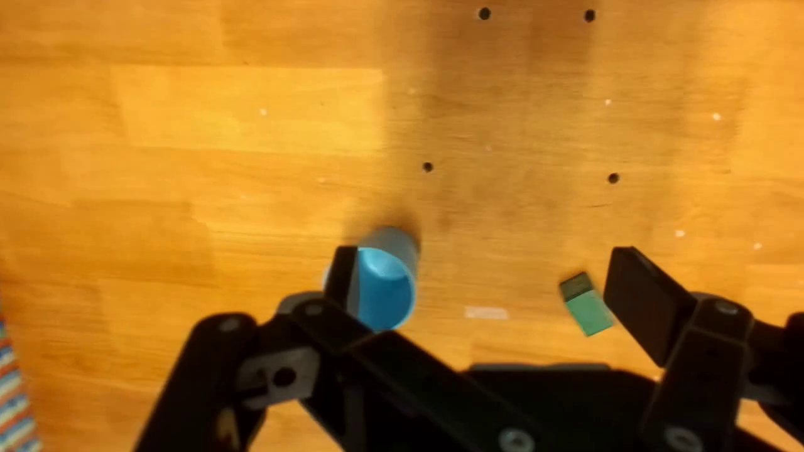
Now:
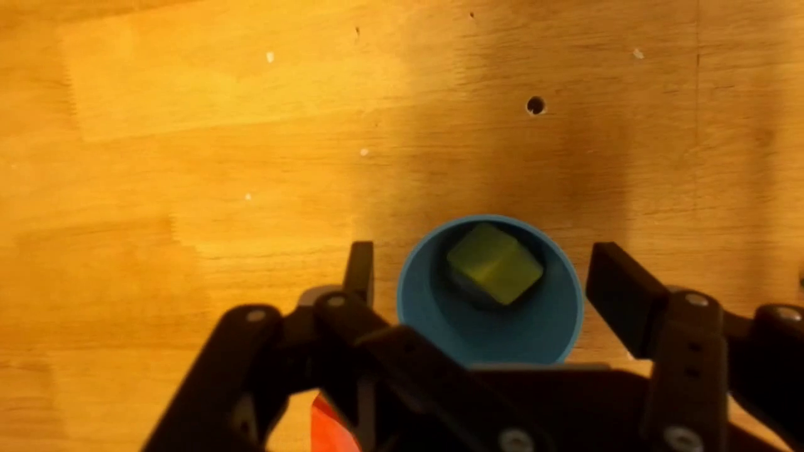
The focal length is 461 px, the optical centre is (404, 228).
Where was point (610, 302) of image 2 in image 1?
on the gripper
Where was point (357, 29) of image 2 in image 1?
[322, 103]
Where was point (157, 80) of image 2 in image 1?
[183, 112]
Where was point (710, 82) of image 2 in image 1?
[524, 170]
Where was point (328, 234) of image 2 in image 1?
[295, 226]
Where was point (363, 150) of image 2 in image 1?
[319, 179]
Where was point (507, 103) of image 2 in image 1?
[410, 164]
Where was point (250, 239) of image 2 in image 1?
[244, 223]
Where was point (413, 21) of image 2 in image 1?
[357, 104]
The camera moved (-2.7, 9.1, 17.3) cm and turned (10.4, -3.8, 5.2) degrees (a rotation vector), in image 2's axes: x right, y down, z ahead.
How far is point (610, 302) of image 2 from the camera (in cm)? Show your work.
Same point in image 1: it moves with the camera, so can't triangulate
Estimated depth ~ 14.8 cm
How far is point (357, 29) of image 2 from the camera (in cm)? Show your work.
Same point in image 1: (322, 103)
Lens distortion: small
With the camera's turn undone = (322, 103) rotated by (-10.4, 3.8, -5.2) degrees = (348, 196)
Disparity in y = 196 - 29 = 167 px
Pixels from centre = 196 - 228 = -32 px
Depth = (focal length * move down - pixels from centre * move ahead) / disparity = (461 * 9.1 - (-32) * 17.3) / 167 = (4195.1 - (-553.6)) / 167 = 4748.7 / 167 = 28.4 cm
